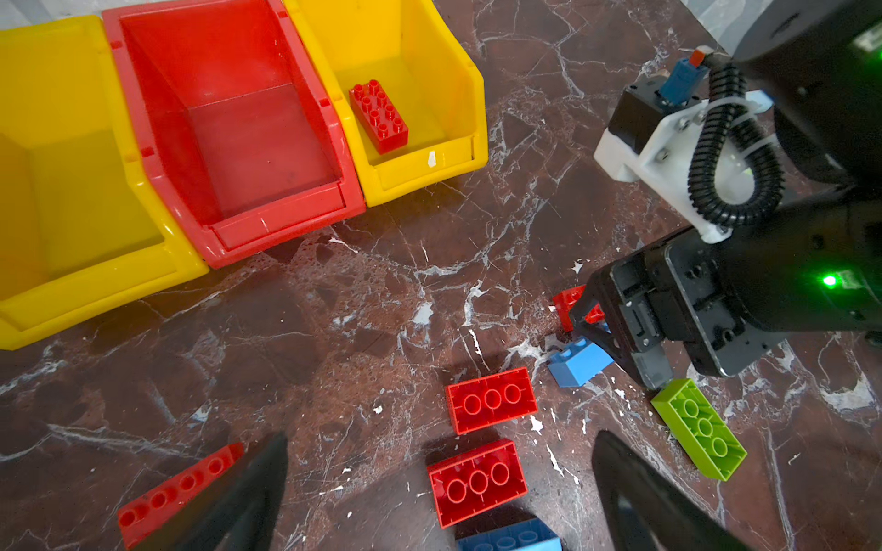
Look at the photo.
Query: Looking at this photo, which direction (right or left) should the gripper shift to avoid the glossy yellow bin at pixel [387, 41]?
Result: Right
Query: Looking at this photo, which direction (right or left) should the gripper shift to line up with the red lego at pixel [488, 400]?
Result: Right
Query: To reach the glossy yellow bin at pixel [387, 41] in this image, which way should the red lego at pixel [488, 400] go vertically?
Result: Up
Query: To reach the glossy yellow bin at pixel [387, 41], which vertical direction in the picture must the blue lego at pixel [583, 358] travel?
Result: Up
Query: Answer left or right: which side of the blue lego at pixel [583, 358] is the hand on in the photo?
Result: Left
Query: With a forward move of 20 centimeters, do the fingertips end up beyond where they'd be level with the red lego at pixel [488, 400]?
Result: Yes
